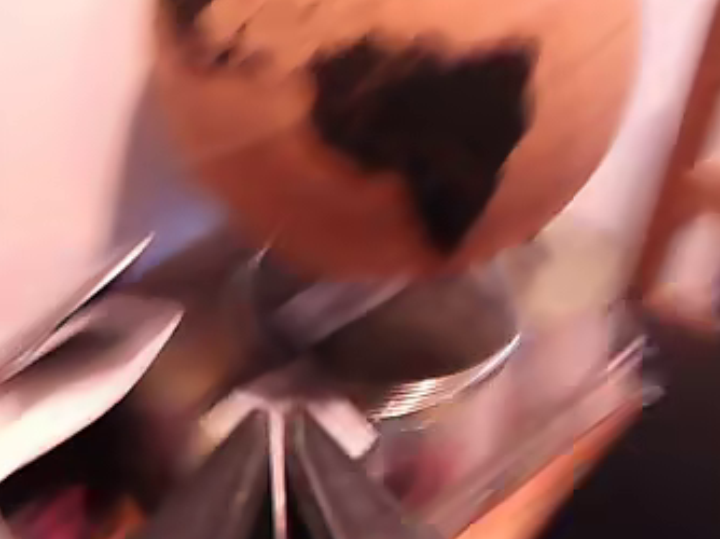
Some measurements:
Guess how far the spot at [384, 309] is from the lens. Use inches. Approx. 26.5 inches.
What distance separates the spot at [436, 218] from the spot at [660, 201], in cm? Approx. 59.3 centimeters.
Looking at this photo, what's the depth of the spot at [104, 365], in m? Approx. 0.509 meters.
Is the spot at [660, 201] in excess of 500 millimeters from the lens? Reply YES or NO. YES.
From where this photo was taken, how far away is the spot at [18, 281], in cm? Approx. 65.1 centimeters.
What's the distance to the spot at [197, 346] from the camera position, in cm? Approx. 65.6 centimeters.
